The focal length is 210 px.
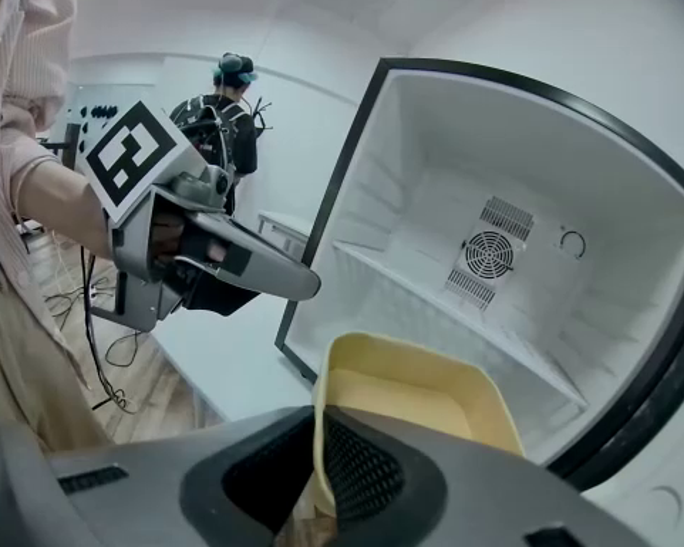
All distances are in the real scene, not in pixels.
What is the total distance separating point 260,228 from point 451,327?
183.7 cm

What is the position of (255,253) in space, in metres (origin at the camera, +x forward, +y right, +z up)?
(0.133, -0.056, 0.014)

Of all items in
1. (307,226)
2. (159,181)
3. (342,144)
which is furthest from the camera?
(342,144)

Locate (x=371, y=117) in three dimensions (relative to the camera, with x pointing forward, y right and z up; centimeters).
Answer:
(23.8, 3.8, 19.2)

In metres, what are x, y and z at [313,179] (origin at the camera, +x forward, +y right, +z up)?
(2.235, -0.292, 1.013)

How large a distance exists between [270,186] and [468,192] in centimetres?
217.8

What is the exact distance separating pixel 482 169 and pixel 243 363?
531 mm

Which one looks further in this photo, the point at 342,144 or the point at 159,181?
the point at 342,144

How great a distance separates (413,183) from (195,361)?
1.581 feet

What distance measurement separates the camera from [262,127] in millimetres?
1746

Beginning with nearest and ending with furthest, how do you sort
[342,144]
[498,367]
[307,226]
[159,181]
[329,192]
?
[159,181] → [329,192] → [498,367] → [307,226] → [342,144]

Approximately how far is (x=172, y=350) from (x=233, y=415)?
14.9 cm

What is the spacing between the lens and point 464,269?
36.9 centimetres

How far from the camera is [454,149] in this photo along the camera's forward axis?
335 mm

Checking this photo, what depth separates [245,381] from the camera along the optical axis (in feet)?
0.916

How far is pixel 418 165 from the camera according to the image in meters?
0.371

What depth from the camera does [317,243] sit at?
28.8 cm

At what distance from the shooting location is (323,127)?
2.071 meters

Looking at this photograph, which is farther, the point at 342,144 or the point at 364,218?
the point at 342,144

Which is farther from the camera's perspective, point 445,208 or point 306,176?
point 306,176

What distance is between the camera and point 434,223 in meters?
0.396

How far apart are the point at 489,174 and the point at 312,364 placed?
17.54 inches

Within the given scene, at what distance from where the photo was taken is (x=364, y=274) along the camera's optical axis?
1.256ft
